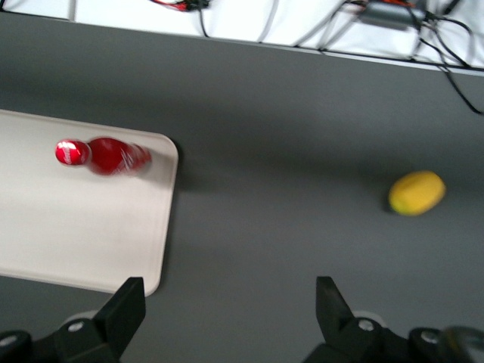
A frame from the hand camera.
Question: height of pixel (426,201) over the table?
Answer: Its height is 1.9 inches.

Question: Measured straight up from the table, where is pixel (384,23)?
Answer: It's 0.0 inches up.

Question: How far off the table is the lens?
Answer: It's 19.0 inches up.

